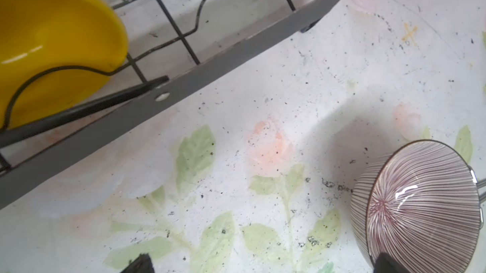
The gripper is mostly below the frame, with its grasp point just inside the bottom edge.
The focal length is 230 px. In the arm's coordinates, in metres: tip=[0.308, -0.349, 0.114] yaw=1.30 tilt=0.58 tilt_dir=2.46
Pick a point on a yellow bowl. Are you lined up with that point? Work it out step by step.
Yellow bowl: pixel (21, 44)
Where the gripper would land: (232, 211)
Offset right in the image ≈ -0.127 m
Offset up in the image ≈ 0.106 m
Image right, in the arm's axes = (cos(yaw), sin(yaw)) = (cos(1.30), sin(1.30)) = (0.267, 0.964)
Image up, in the arm's axes = (-sin(yaw), cos(yaw)) = (-0.964, 0.267)
Move = offset right × image right + offset up × image up = -0.127 × (0.267, 0.964) + 0.106 × (-0.964, 0.267) = (-0.136, -0.094) m
Target = tip + move = (0.308, -0.349) + (-0.136, -0.094) = (0.172, -0.443) m
Length of the move = √((-0.136)² + (-0.094)²) = 0.165 m
Lined up (within 0.02 m)? 0.165 ≥ 0.02, so no
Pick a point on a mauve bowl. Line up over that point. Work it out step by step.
Mauve bowl: pixel (417, 211)
Where the gripper would land: (232, 211)
Offset right in the image ≈ 0.176 m
Offset up in the image ≈ -0.007 m
Image right, in the arm's axes = (cos(yaw), sin(yaw)) = (cos(1.30), sin(1.30)) = (0.267, 0.964)
Image up, in the arm's axes = (-sin(yaw), cos(yaw)) = (-0.964, 0.267)
Move = offset right × image right + offset up × image up = 0.176 × (0.267, 0.964) + (-0.007) × (-0.964, 0.267) = (0.054, 0.168) m
Target = tip + move = (0.308, -0.349) + (0.054, 0.168) = (0.362, -0.181) m
Length of the move = √(0.054² + 0.168²) = 0.176 m
Lined up before the move (within 0.02 m)? 0.176 ≥ 0.02, so no
